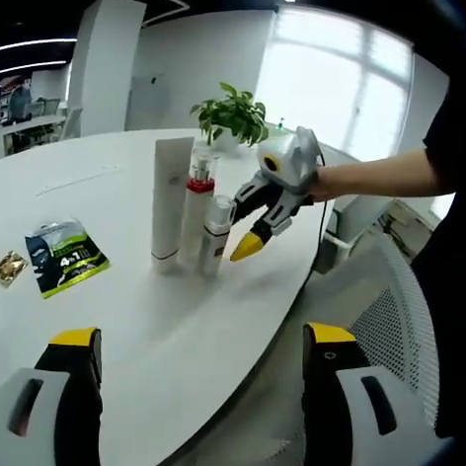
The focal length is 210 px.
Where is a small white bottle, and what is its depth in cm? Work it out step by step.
Position in the image: (219, 220)
Edges: (203, 232), (226, 238)
Size in pixels = √((226 − 203)² + (238 − 232)²) = 24 px
Physical size ≈ 3.0 cm
Distance = focal length × physical size ÷ size in pixels = 210 × 3.0 ÷ 24 = 26.2 cm
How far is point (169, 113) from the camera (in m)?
2.87
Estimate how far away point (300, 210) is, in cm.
59.1
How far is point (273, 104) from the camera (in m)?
2.03
